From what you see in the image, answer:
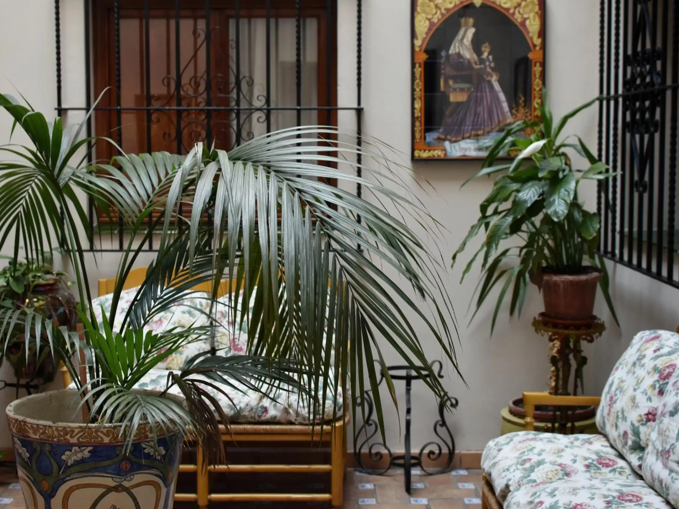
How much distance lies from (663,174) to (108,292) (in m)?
2.45

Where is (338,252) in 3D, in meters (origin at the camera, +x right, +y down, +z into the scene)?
(0.00, -0.01, 1.98)

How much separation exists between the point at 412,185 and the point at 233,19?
1.18 m

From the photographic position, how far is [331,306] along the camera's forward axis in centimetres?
192

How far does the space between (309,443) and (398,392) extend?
0.58m

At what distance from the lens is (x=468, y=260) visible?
4.03 m

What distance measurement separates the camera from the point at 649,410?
267cm

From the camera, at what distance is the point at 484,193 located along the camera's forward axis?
4.04 metres

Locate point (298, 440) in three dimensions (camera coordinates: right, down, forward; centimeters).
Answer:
(-18, 81, 368)

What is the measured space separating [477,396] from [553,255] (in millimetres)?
849

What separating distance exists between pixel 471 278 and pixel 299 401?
3.56ft

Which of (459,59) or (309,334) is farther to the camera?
(459,59)

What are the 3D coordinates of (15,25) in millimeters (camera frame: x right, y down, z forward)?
(-1519, -1075, 3948)

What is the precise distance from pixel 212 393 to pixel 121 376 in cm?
123

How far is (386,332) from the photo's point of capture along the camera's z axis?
195 cm

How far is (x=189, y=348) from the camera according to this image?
3.66 m

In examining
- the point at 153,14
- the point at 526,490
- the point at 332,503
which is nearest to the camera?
the point at 526,490

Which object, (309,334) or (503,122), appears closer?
(309,334)

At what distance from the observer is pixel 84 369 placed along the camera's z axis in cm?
343

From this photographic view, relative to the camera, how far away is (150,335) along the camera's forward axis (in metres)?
2.26

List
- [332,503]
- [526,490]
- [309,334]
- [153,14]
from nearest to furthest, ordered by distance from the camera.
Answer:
[309,334] < [526,490] < [332,503] < [153,14]

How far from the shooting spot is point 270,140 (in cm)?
229

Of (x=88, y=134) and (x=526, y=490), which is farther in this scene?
(x=88, y=134)
